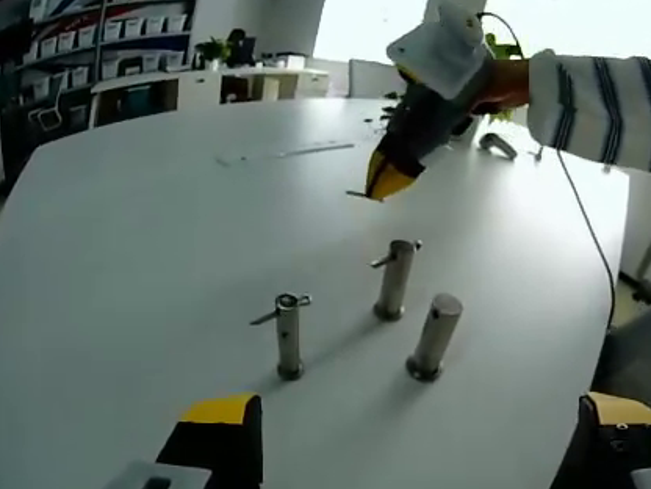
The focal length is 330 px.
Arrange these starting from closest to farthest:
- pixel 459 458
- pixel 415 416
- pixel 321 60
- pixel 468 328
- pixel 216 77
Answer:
pixel 459 458
pixel 415 416
pixel 468 328
pixel 216 77
pixel 321 60

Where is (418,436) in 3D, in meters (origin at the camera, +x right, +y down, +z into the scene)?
(0.052, 0.120, 0.177)

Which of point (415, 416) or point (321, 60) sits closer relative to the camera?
point (415, 416)

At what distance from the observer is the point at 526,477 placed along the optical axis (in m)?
0.142

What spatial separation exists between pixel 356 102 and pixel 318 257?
1148mm

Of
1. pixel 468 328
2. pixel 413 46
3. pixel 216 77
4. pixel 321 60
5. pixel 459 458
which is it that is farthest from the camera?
pixel 321 60

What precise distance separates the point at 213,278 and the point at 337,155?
0.406m

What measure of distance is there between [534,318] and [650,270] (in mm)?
1353

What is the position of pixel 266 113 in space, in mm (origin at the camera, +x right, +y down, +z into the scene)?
(-191, -381, 931)

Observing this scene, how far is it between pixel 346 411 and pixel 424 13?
337.4 centimetres

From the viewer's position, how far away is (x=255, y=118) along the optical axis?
0.865 m

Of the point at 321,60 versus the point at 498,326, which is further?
the point at 321,60

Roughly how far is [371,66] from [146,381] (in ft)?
6.155

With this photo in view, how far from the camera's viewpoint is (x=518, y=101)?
0.255 m

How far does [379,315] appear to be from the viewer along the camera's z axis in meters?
0.270

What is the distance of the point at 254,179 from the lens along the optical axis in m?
0.494

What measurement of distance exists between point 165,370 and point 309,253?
0.611 ft

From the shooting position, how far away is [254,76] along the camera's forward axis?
3.626 metres

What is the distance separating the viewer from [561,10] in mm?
1570

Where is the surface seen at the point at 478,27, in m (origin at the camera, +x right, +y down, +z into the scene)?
(0.104, -0.170, 0.196)

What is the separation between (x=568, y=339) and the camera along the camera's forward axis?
24.6 centimetres

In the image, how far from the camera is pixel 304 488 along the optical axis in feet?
0.486
